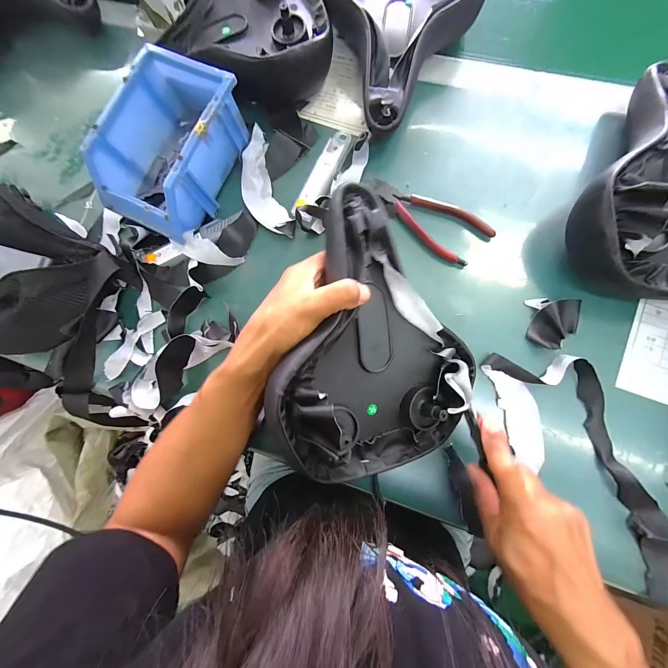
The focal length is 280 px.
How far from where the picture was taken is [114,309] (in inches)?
13.63

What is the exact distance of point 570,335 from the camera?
29.9 cm

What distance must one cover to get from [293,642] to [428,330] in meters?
0.21

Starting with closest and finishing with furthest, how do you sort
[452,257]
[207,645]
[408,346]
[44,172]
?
1. [207,645]
2. [408,346]
3. [452,257]
4. [44,172]

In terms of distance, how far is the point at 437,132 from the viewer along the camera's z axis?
1.151 feet

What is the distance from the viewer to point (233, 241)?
0.34 m

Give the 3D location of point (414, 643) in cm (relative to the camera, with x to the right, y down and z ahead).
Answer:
(4.2, 16.2, 14.7)

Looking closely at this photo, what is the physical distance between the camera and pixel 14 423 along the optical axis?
0.88 m

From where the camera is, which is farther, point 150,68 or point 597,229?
point 150,68

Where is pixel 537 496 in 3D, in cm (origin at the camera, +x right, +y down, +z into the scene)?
(15.3, 12.2, 21.2)

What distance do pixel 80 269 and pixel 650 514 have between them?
0.63 metres

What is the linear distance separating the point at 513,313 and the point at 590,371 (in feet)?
0.29

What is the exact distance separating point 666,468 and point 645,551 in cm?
8.3

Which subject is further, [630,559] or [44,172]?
[44,172]

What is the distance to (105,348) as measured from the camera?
1.134 feet

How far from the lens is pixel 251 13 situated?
34.3 cm

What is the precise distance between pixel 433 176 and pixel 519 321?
0.20 m

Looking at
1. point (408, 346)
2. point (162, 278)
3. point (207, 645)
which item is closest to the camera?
point (207, 645)

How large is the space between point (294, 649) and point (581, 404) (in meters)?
0.33

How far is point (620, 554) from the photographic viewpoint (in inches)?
10.90

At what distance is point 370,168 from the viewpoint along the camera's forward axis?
0.35 m

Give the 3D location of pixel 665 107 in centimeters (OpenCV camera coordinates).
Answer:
(32.1, -22.0, 27.2)
